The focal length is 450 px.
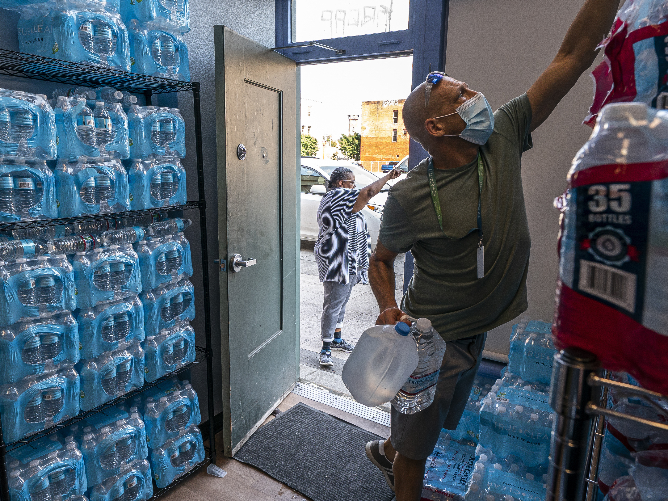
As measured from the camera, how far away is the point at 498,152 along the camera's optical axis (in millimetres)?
1579

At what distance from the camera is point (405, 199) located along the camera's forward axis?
64.2 inches

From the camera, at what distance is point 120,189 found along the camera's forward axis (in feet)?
6.29

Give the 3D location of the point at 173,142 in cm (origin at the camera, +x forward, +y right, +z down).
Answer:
(213, -74, -50)

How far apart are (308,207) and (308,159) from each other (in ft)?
3.21

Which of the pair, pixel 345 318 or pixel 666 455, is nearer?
pixel 666 455

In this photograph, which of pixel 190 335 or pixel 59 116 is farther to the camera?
pixel 190 335

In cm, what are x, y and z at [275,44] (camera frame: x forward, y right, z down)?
(301, -38, -136)

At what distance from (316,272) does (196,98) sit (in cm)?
472

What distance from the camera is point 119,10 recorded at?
1951 millimetres

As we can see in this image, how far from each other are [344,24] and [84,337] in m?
2.17

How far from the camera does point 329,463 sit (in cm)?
247

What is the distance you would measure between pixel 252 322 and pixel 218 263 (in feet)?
1.35

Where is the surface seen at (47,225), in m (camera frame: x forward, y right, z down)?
(1.72, -1.06, -0.09)

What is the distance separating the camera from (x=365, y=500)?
7.25 ft

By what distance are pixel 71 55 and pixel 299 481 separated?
2146 mm

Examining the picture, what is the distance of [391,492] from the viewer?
2.28 m

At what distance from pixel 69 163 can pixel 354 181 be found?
238cm

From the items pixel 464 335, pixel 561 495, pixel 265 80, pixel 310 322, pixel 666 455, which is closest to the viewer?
pixel 561 495

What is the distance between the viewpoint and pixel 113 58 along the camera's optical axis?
71.4 inches

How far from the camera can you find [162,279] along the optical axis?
2.15 meters

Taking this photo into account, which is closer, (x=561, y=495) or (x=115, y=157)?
(x=561, y=495)

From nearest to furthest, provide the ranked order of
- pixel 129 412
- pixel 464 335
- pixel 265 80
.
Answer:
pixel 464 335 < pixel 129 412 < pixel 265 80
